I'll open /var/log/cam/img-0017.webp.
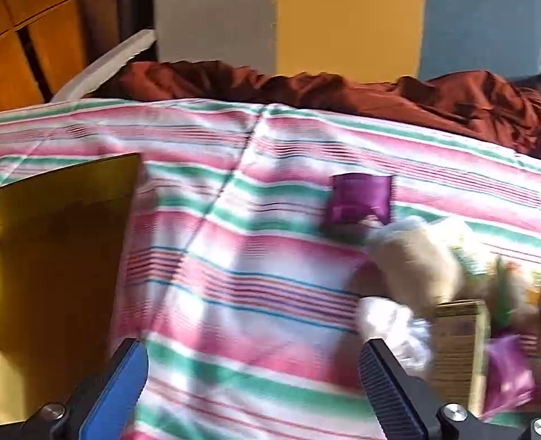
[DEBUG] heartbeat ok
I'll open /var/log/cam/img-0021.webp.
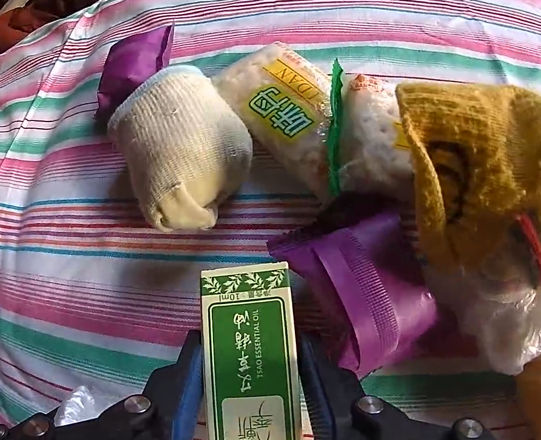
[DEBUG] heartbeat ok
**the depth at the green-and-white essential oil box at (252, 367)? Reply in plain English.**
The estimated depth of the green-and-white essential oil box at (252, 367) from the camera is 3.9 inches.

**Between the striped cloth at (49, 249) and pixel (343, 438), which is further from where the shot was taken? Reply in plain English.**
Between the striped cloth at (49, 249) and pixel (343, 438), the one that lies farther from the camera is the striped cloth at (49, 249).

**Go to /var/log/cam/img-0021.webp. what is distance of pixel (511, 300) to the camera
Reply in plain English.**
From the lens, pixel (511, 300) is about 3.5 inches away.

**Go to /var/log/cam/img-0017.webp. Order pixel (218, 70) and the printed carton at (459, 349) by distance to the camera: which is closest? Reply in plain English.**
Weighing pixel (218, 70) against the printed carton at (459, 349) for camera distance, the nearer is the printed carton at (459, 349).

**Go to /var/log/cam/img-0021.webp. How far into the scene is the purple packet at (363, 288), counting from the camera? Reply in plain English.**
The range from the camera to the purple packet at (363, 288) is 4.2 inches.

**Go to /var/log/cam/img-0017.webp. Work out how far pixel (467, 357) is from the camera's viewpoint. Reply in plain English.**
The distance between the lens and pixel (467, 357) is 6.4 inches.

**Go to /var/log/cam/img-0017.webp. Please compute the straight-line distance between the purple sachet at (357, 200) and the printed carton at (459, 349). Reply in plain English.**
The printed carton at (459, 349) lies at a distance from the purple sachet at (357, 200) of about 5.6 inches.

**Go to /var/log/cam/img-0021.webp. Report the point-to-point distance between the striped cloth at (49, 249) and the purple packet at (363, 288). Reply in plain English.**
The distance of the striped cloth at (49, 249) from the purple packet at (363, 288) is about 6.7 inches.

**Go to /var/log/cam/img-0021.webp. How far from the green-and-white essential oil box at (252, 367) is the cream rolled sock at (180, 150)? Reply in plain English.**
A string stretched from the cream rolled sock at (180, 150) to the green-and-white essential oil box at (252, 367) would measure 3.2 inches.

